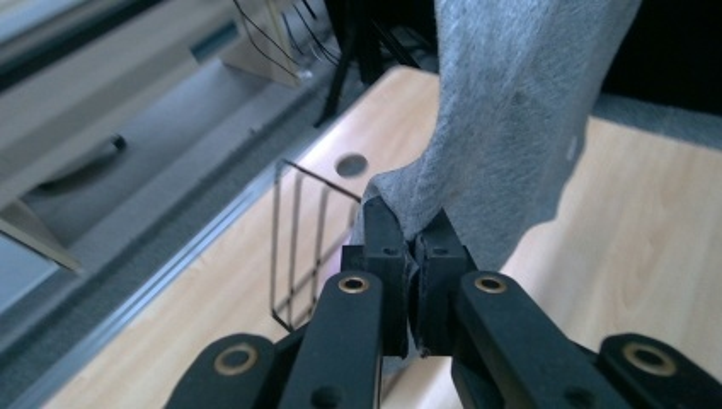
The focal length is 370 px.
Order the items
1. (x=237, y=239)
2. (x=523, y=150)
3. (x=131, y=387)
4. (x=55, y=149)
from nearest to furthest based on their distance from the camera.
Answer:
1. (x=523, y=150)
2. (x=131, y=387)
3. (x=237, y=239)
4. (x=55, y=149)

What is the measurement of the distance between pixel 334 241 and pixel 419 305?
15.73 inches

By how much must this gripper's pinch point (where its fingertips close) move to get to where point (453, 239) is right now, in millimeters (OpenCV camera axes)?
(11, 2, -27)

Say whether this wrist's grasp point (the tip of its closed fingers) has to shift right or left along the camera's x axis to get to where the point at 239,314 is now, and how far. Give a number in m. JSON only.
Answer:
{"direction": "left", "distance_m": 0.155}

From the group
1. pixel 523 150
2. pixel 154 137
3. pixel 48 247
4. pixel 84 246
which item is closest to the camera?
pixel 523 150

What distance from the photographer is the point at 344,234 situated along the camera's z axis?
0.483 meters

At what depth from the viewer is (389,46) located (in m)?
1.533

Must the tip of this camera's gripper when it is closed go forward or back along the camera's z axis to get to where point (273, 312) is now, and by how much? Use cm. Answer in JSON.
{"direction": "forward", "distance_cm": 31.8}

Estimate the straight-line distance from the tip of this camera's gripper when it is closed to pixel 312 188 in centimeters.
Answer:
43.8

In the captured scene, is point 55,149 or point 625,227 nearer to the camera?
point 625,227

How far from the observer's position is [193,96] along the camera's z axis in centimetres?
184.4

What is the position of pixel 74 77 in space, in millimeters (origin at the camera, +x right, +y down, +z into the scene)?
(-846, -373, 1081)

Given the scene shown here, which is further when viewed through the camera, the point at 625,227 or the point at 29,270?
the point at 29,270

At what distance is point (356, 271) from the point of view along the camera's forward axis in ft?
0.249

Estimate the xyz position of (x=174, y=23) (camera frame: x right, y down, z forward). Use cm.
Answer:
(-62.7, -61.0, 123.6)

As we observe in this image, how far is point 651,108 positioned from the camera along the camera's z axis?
1.231 m

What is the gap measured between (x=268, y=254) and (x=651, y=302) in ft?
1.417

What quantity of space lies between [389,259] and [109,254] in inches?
60.39

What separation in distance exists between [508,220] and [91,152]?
187.4 centimetres

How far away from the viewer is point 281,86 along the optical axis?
1781mm

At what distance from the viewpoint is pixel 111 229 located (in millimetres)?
1384

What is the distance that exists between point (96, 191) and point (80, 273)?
40.7 centimetres

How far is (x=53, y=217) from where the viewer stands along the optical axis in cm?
147.6

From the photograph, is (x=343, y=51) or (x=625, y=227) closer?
(x=625, y=227)

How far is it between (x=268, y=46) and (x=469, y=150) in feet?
5.707

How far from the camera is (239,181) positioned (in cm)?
142.1

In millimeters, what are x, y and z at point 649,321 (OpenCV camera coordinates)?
(285, 116, 360)
